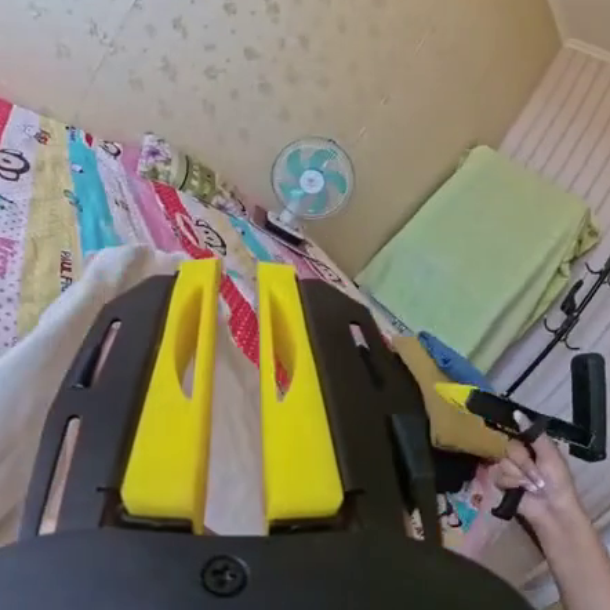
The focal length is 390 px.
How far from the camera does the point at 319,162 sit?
1938 millimetres

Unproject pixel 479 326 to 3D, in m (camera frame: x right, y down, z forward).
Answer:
(1.237, 0.161, 2.649)

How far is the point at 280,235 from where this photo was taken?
2.047 m

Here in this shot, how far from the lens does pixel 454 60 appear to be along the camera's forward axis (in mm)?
2318

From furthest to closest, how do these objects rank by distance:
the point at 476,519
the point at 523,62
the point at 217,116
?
1. the point at 523,62
2. the point at 217,116
3. the point at 476,519

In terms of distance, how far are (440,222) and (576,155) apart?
1.366m

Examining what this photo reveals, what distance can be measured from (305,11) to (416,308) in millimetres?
2123

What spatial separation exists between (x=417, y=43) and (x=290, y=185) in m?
1.292

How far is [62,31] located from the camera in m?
1.133

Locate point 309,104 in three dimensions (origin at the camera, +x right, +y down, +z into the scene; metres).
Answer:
(0.052, -1.116, 2.012)

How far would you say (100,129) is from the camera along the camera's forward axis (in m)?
1.494

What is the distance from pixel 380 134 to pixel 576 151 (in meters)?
1.820

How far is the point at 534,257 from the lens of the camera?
8.302 feet

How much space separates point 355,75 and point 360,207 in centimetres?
96.8

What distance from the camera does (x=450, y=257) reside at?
111.84 inches

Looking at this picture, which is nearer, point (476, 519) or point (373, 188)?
point (476, 519)

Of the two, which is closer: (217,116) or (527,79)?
(217,116)

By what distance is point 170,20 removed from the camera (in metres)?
1.347

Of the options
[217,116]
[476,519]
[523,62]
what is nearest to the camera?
[476,519]

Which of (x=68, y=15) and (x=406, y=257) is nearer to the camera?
(x=68, y=15)

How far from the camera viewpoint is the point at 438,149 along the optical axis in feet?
9.221

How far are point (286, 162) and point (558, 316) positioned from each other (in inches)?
88.60

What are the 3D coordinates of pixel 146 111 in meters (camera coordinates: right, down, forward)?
(-0.715, -0.900, 1.565)
